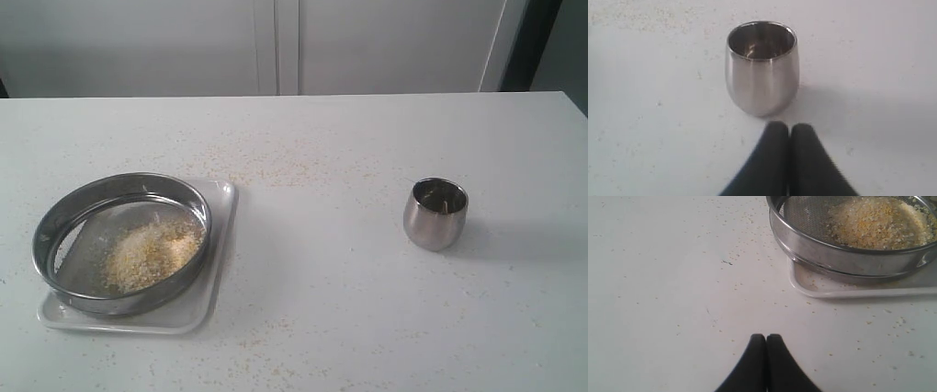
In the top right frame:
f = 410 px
The estimated depth of the smooth cup at column 761, row 67 from the camera is 38.6 centimeters.
Edge to edge, the smooth cup at column 761, row 67 spans 7.4 centimeters.
